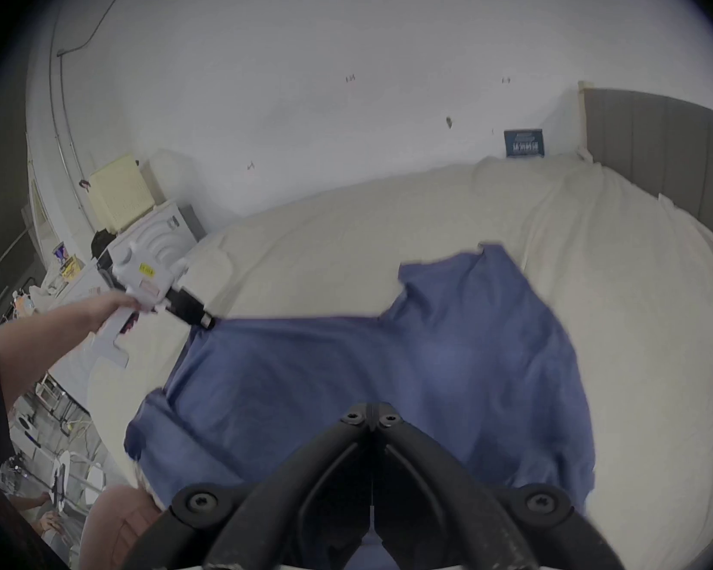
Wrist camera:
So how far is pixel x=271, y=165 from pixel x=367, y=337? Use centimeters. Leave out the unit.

115.2

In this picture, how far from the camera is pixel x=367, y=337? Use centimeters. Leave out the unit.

30.3

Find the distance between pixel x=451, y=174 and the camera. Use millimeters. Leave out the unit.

741

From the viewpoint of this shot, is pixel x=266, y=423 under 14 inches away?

yes

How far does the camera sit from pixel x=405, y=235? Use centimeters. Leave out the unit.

47.5

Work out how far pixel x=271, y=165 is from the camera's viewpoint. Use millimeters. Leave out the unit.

1118

